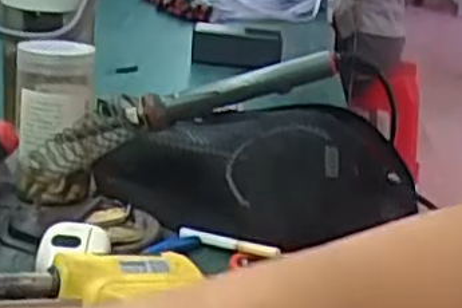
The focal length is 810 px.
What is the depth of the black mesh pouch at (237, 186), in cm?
64.0
